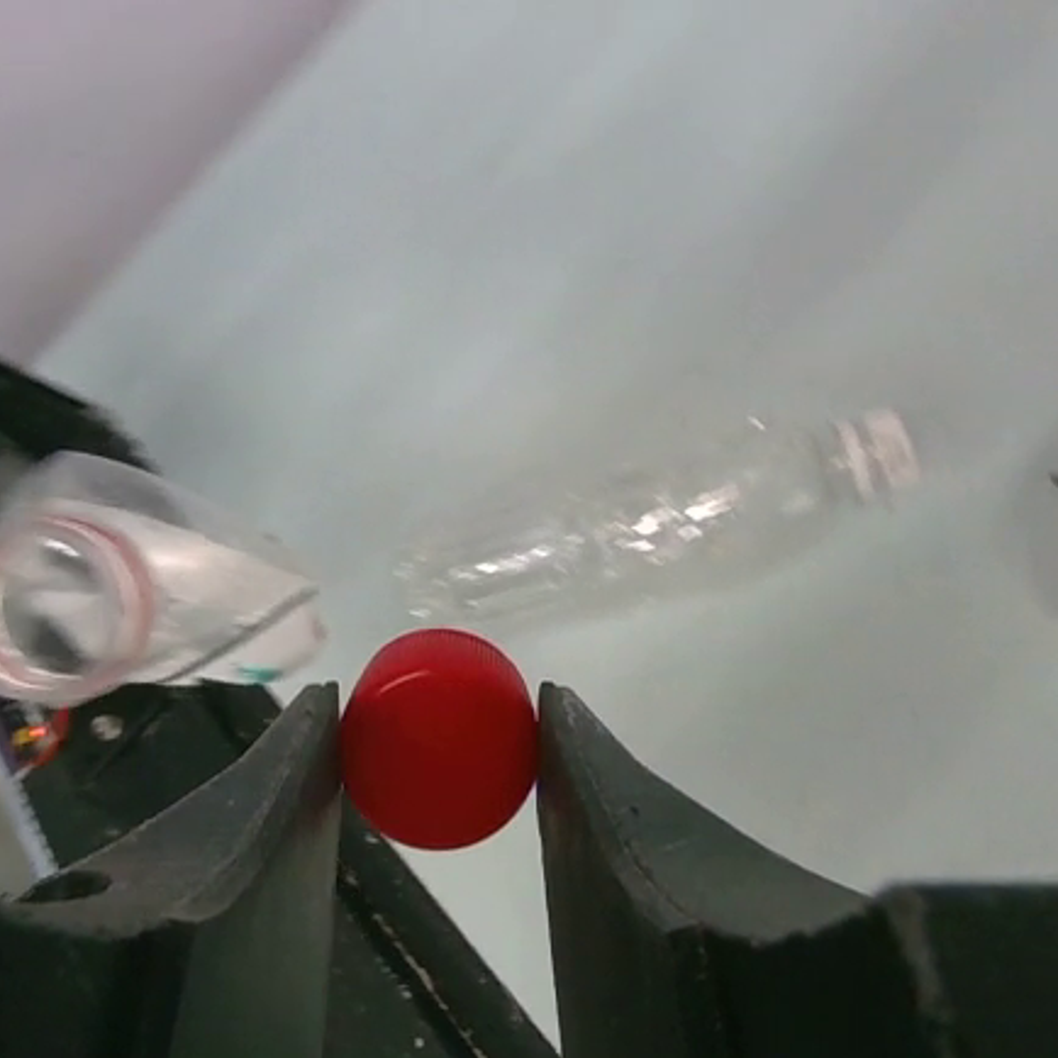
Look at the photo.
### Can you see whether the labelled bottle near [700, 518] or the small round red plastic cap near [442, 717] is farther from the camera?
The labelled bottle

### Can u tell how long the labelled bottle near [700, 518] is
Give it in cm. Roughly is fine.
24 centimeters

